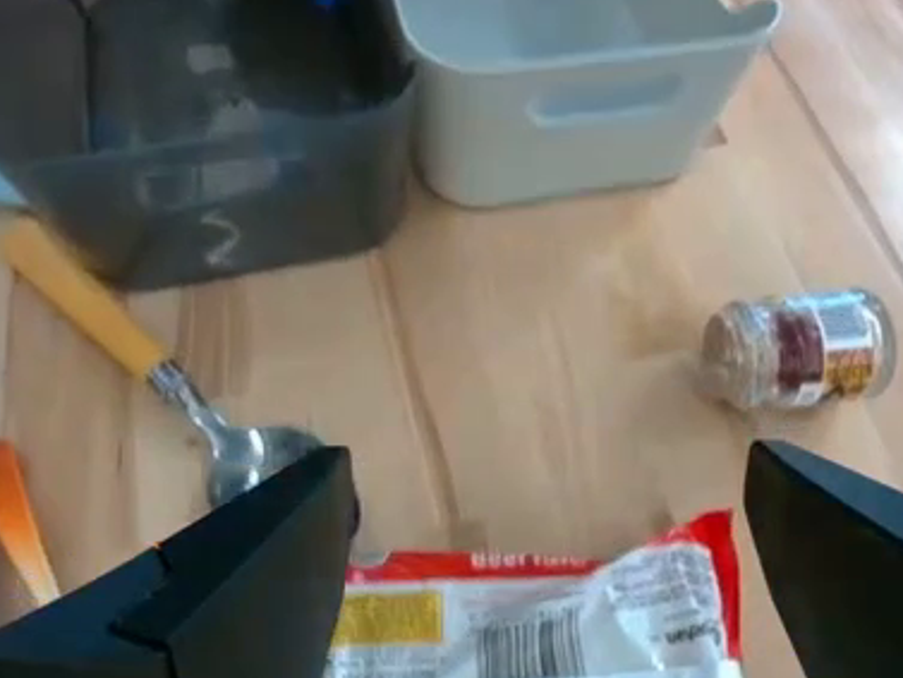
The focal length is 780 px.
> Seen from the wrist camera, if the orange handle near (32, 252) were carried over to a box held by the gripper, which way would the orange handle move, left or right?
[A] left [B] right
B
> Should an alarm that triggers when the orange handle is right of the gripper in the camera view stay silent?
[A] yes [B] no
A
